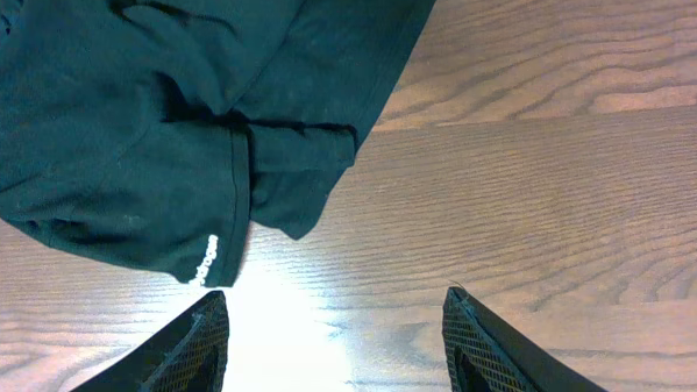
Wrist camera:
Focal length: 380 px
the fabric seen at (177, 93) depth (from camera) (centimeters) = 34.3
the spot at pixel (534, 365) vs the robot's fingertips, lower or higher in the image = lower
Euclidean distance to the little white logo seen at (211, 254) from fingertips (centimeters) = 27.6
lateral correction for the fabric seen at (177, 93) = left
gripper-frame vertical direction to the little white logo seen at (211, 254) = down
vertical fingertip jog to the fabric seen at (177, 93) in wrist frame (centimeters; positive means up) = 0.1
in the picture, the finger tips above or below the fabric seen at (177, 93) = below
